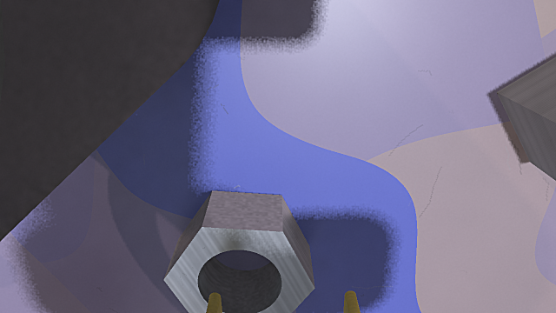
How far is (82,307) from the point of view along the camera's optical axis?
14.6 cm

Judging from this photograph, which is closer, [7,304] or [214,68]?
[214,68]

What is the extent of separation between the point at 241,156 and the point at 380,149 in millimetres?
43

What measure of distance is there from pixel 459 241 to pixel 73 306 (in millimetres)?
140

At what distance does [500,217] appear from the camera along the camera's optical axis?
13.2 centimetres

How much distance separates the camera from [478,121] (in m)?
0.117

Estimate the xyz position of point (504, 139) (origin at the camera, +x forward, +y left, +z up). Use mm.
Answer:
(120, -69, 5)

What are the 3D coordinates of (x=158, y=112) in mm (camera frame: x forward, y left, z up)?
(116, 35, 13)

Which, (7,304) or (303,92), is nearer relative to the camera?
(303,92)

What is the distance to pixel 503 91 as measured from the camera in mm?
112

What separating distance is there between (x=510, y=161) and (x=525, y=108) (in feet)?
0.090

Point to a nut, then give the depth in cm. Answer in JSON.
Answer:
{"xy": [243, 230], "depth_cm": 10.8}

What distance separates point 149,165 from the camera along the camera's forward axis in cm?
12.3

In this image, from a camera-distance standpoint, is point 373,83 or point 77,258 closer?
point 373,83

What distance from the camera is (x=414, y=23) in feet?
0.347

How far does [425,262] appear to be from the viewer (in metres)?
0.139

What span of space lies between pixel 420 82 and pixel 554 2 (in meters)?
0.039

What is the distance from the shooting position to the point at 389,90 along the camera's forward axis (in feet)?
0.372
